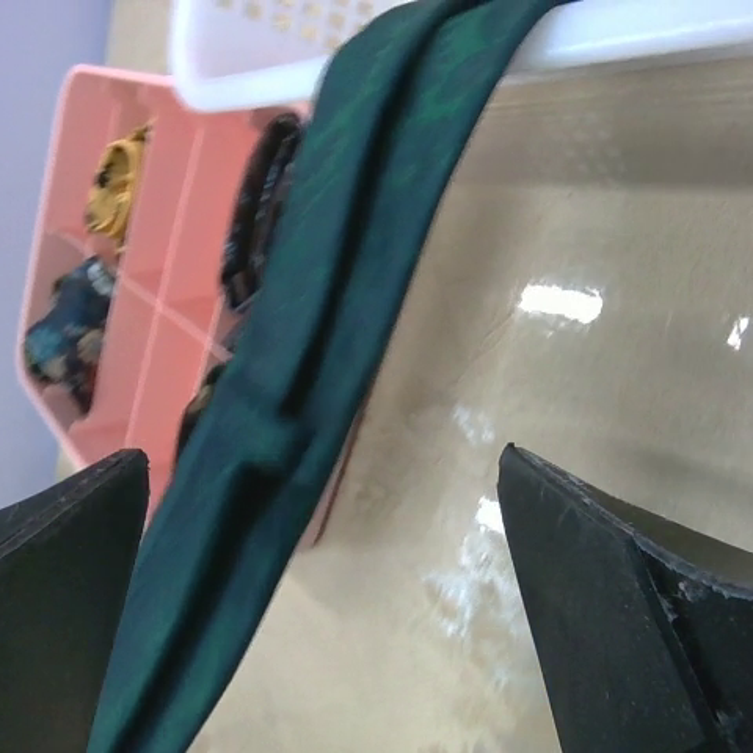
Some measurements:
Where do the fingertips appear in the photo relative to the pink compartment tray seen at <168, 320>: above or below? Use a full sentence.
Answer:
In the photo, the fingertips are below the pink compartment tray seen at <168, 320>.
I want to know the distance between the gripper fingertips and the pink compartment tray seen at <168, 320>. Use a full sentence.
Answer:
The straight-line distance between the gripper tips and the pink compartment tray seen at <168, 320> is 8.7 inches.
